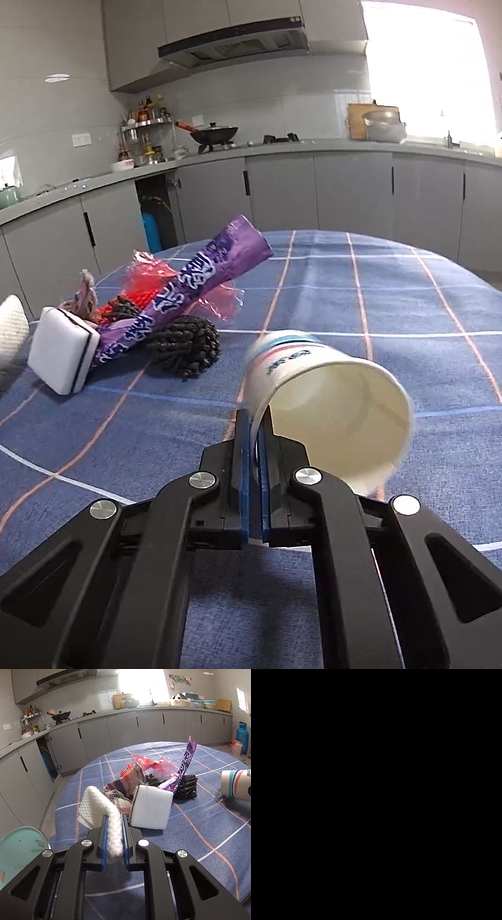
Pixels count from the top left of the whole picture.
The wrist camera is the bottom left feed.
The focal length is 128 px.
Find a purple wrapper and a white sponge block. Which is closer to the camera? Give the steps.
Purple wrapper: at (185, 767), depth ~ 21.3 cm
White sponge block: at (151, 810), depth ~ 16.4 cm
Depths: 16.4 < 21.3
Closer to the camera: white sponge block
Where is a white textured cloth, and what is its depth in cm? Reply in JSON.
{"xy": [99, 809], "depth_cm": 13.9}
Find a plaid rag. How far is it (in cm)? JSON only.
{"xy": [128, 784], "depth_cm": 22.0}
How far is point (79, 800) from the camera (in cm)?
26.8
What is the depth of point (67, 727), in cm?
151.7
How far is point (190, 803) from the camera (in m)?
0.209
